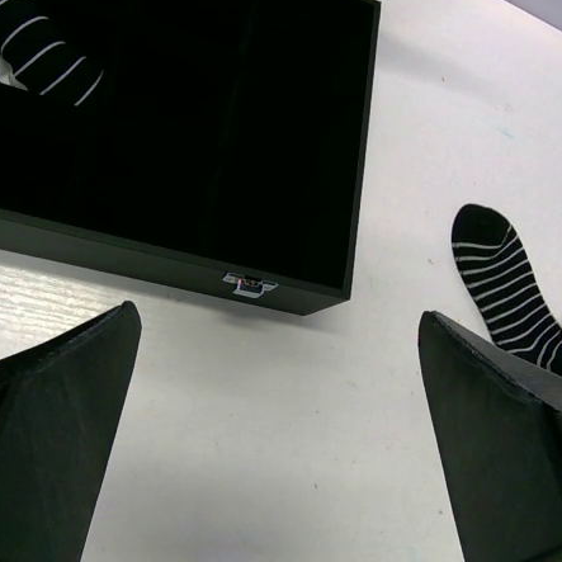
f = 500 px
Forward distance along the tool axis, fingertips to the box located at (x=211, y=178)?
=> 7.5 inches.
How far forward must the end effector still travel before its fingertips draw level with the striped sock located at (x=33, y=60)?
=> 7.9 inches.
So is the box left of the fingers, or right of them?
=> Left.
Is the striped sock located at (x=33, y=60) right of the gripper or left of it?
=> Left.
